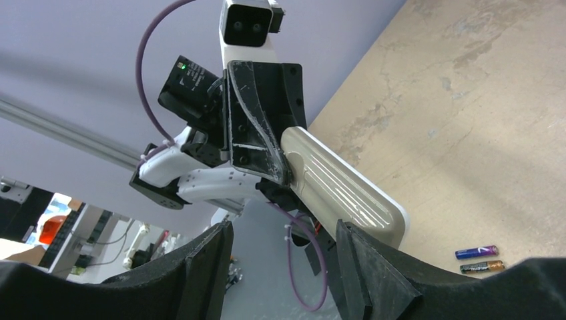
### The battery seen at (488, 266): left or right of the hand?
right

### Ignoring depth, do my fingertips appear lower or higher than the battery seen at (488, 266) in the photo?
higher

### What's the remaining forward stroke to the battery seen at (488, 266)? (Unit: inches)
2.0

